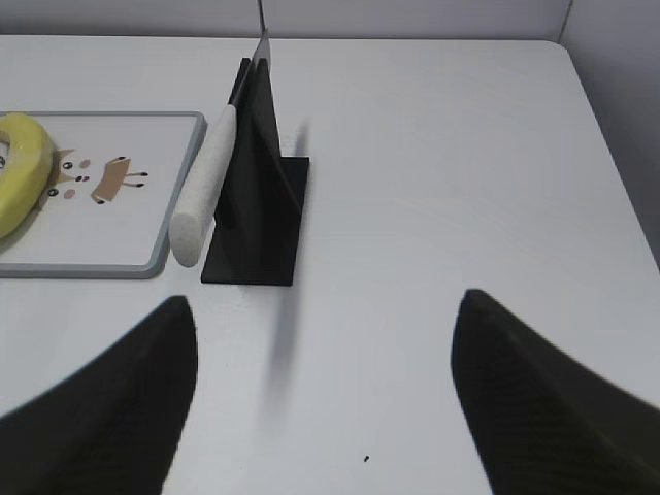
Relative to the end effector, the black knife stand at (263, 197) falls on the left.
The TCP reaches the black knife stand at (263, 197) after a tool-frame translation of 4.9 cm left, 8.3 cm down and 31.0 cm forward.
